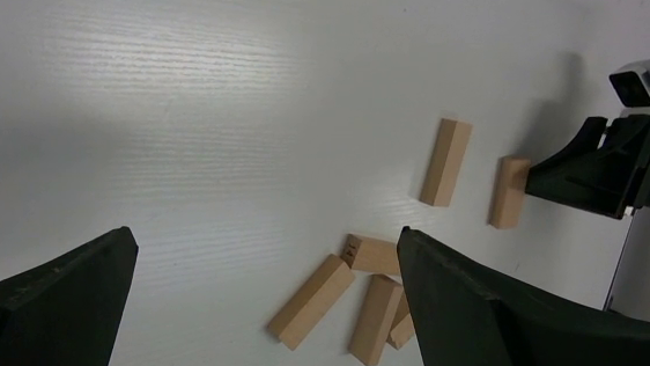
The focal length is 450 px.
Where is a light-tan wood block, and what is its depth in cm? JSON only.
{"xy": [381, 302], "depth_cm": 38.2}
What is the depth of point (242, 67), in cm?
26.4
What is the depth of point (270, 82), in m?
0.278
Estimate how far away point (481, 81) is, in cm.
40.3
